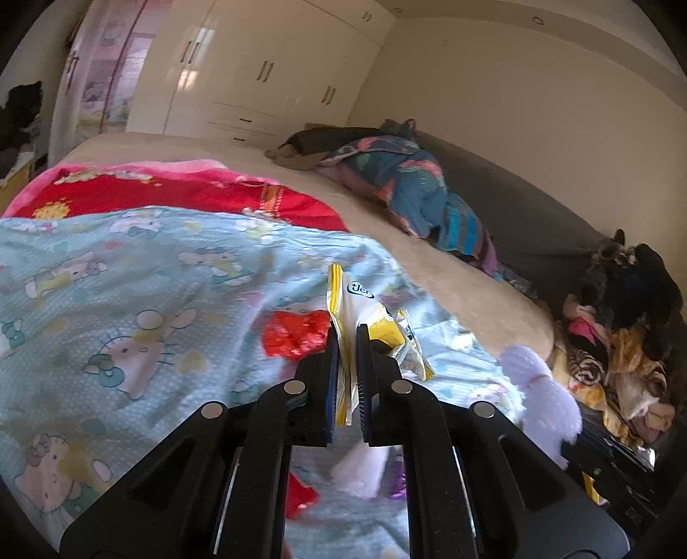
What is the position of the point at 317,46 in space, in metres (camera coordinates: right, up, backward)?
(-0.278, 2.370, -1.996)

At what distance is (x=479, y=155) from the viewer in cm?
176.3

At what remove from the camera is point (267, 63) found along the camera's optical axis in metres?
1.889

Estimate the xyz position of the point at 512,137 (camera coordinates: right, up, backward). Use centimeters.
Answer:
(130.4, 105.4, -154.0)

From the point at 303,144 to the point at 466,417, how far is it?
161.2 centimetres

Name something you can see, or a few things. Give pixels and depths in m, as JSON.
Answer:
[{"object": "red wrapper", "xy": [296, 333], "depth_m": 0.301}, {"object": "blue cartoon blanket", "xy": [129, 275], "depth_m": 0.259}]

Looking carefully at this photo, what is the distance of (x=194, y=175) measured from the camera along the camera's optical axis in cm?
63.4

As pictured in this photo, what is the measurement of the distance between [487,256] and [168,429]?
1301 mm

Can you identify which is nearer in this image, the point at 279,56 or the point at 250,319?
the point at 250,319

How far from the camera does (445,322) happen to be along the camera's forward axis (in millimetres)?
477

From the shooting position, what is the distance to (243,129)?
221.9 centimetres

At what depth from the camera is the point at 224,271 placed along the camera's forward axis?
1.169ft

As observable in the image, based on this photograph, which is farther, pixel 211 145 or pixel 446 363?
pixel 211 145

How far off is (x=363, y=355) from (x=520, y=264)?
1684 millimetres

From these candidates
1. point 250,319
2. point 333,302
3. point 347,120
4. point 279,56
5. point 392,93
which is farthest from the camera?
point 347,120

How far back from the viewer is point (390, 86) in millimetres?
2344

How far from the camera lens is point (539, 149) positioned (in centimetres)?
138.8

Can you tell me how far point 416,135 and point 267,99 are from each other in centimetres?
150.0
